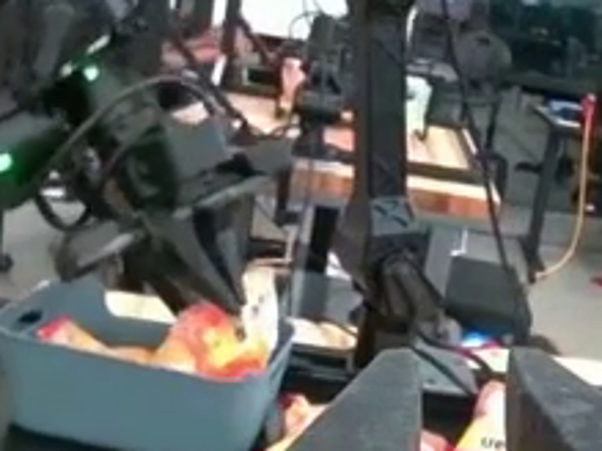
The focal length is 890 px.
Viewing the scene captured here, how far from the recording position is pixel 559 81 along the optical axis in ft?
14.51

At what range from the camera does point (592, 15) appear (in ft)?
14.23

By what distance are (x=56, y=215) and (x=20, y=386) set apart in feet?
0.38

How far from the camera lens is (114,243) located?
0.60 meters

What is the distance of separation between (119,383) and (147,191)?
128 millimetres

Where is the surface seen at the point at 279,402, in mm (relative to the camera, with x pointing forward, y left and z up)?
(721, 16, -141)

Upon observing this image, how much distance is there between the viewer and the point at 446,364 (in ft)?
2.64

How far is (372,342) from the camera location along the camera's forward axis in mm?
777

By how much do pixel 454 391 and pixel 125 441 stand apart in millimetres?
296

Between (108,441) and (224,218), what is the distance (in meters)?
0.17

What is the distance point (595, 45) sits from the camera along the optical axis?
14.301 feet

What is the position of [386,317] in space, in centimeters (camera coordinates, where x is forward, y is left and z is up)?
(76.3, -7.3, -7.8)

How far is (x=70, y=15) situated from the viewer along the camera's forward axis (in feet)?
2.00

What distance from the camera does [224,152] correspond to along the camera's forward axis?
25.12 inches

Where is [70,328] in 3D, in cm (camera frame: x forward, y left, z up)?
(66.9, 16.4, -7.4)

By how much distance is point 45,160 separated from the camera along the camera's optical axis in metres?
0.63
